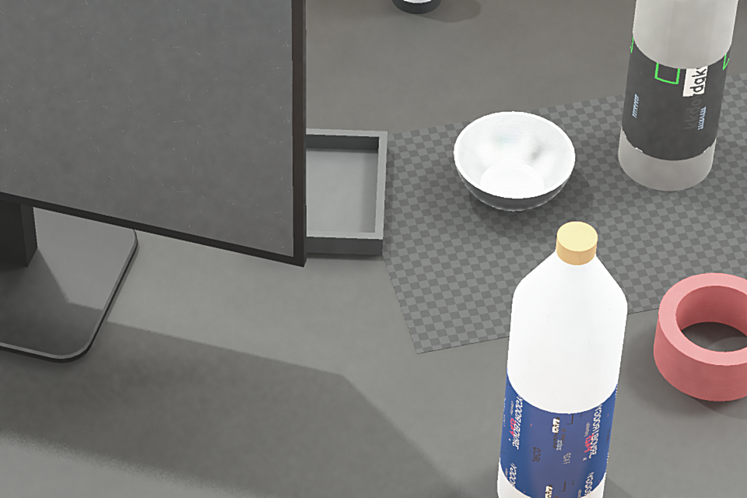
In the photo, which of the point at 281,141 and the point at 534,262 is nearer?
the point at 281,141

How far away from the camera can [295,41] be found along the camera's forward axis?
6.797ft

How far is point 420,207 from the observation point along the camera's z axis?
8.041 ft

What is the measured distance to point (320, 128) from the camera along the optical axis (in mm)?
2519

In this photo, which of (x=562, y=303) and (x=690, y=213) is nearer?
(x=562, y=303)

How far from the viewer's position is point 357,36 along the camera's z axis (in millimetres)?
2605

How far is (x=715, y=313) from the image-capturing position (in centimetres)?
235.6

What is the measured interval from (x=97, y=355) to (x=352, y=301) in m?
0.231

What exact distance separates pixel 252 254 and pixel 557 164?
1.130 feet

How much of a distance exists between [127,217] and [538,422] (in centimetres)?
41.3

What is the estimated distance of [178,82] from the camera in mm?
2140

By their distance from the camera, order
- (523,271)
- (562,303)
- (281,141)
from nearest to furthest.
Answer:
(562,303)
(281,141)
(523,271)

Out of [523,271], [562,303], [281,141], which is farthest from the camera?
[523,271]

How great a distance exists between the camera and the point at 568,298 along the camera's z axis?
6.633 feet

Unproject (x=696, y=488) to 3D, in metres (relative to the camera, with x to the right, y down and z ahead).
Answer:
(0.270, 0.200, 2.240)

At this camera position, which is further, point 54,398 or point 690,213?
point 690,213

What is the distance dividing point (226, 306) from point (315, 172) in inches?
7.07

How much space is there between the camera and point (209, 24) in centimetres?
208.3

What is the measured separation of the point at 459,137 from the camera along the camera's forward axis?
2450mm

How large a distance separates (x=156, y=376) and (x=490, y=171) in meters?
0.384

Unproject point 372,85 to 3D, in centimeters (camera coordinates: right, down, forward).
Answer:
(-0.1, -15.6, 255.9)

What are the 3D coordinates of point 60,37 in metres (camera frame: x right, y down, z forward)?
(-0.250, -0.169, 2.141)

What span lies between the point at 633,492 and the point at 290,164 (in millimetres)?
397
